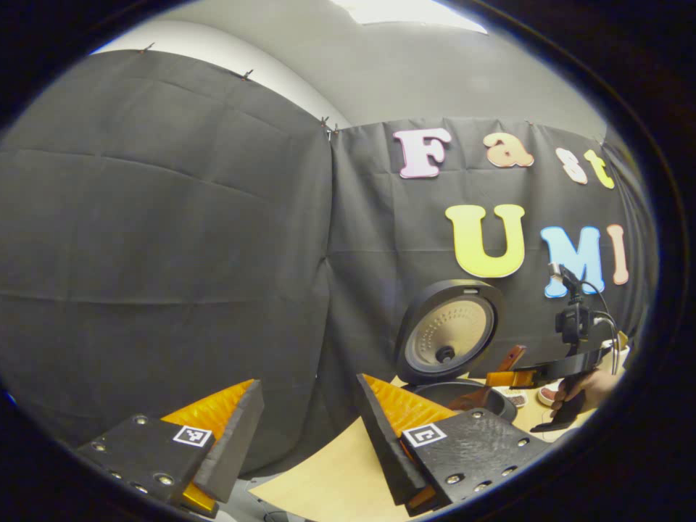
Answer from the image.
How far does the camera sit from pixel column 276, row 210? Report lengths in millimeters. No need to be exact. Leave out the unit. 830
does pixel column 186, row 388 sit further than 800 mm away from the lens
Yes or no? no
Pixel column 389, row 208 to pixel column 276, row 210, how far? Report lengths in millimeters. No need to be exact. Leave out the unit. 456
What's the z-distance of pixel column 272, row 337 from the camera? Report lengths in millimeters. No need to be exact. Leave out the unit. 778
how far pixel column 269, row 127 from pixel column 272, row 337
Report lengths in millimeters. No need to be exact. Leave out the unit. 981
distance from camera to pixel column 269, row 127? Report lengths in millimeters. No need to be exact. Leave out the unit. 793
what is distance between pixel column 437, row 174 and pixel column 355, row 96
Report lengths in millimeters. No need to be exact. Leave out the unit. 2062
